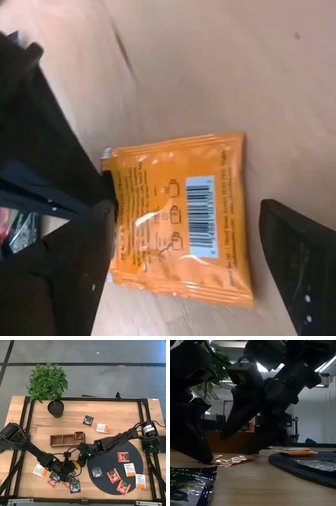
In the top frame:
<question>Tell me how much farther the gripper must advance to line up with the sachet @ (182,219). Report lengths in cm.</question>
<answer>0.8 centimetres</answer>
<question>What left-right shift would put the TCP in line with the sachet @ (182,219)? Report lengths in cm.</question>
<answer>left 0.3 centimetres</answer>
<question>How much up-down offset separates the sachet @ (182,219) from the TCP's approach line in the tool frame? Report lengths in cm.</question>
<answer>down 0.5 centimetres</answer>
